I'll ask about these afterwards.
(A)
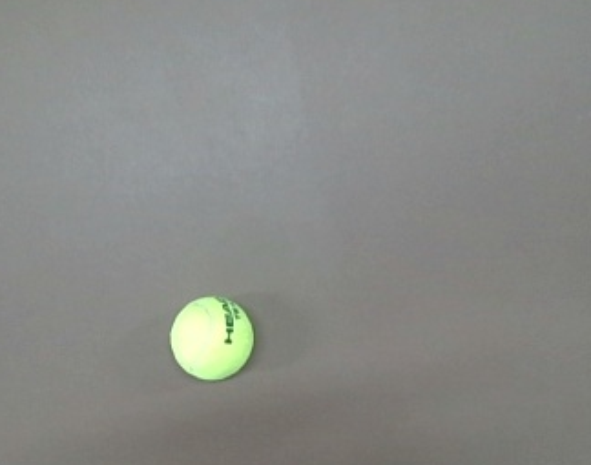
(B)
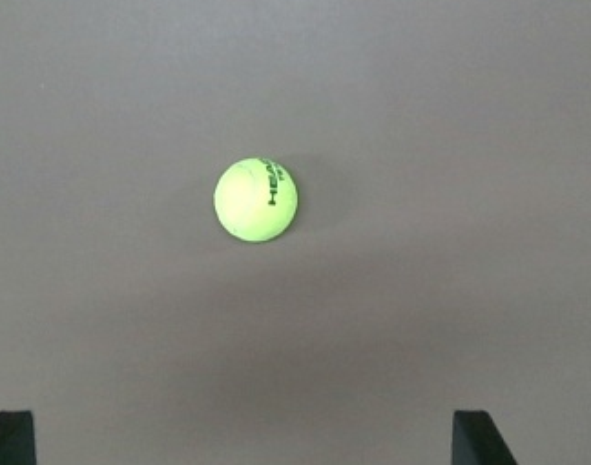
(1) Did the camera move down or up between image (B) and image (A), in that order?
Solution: Up
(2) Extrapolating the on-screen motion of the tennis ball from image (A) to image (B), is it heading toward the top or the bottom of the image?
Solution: The top
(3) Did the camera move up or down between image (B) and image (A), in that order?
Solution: Up
